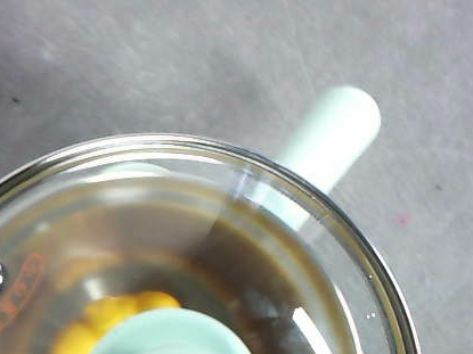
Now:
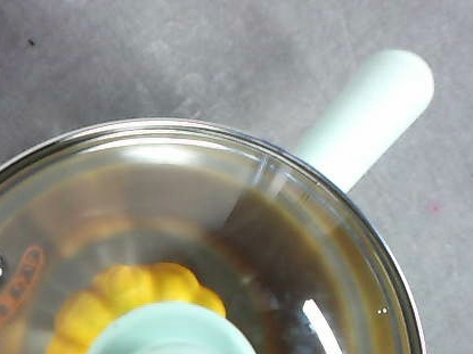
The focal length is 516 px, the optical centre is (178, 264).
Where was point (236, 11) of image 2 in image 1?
[201, 57]
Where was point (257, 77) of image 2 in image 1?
[225, 115]
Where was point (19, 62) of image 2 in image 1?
[5, 118]
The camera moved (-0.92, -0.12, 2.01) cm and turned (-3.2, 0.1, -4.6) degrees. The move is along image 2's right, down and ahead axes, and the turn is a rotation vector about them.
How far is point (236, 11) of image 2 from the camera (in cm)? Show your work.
In image 1: (201, 57)
Lens distortion: small
Without the rotation = (201, 57) rotated by (3.2, -0.1, 4.6) degrees = (219, 25)
Shift in x = 219 - 236 = -17 px
Pixels from centre = 219 - 178 = 41 px
Depth = (focal length · move right - pixels from centre · move ahead) / shift = (516 · (-0.92) - 41 · 2.01) / (-17) = (-474.72 - 82.41) / (-17) = -557.13 / (-17) = 32.8 cm
